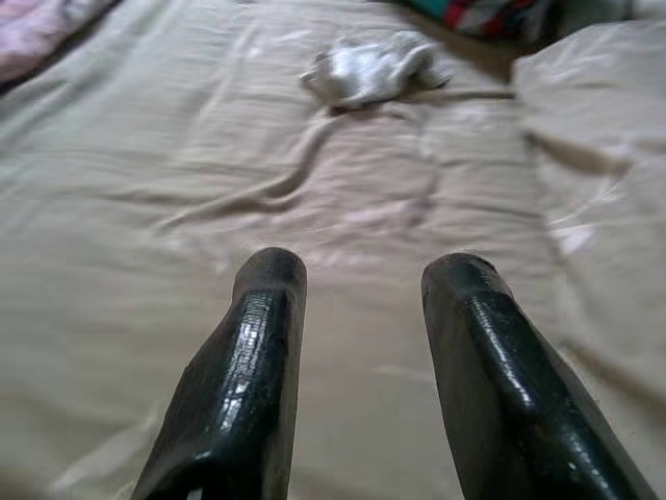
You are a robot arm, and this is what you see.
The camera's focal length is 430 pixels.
point x=71, y=285 distance from lens: 34.3 cm
front-most of point x=385, y=192, point x=283, y=76: Point x=385, y=192
point x=47, y=131 observed depth: 47.2 cm
point x=519, y=125 observed depth: 49.8 cm
